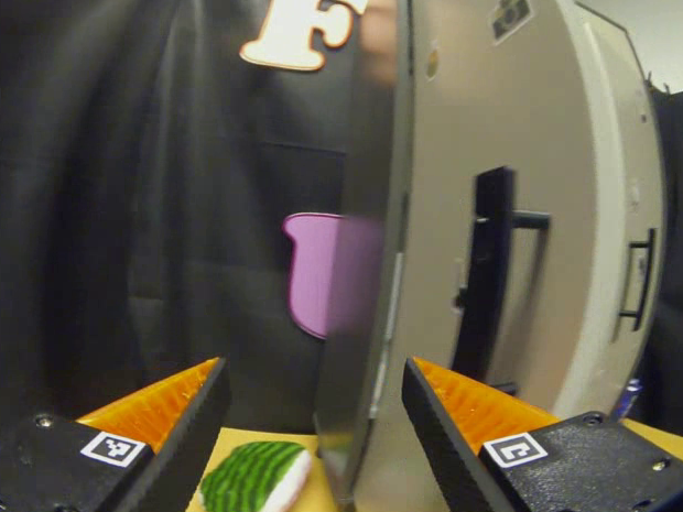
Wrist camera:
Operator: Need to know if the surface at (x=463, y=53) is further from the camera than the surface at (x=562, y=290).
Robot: yes
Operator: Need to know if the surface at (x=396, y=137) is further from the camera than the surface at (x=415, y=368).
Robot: yes
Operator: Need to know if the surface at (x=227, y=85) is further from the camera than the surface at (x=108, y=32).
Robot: yes
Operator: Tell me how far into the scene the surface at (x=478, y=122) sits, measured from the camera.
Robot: Looks like 0.232 metres.
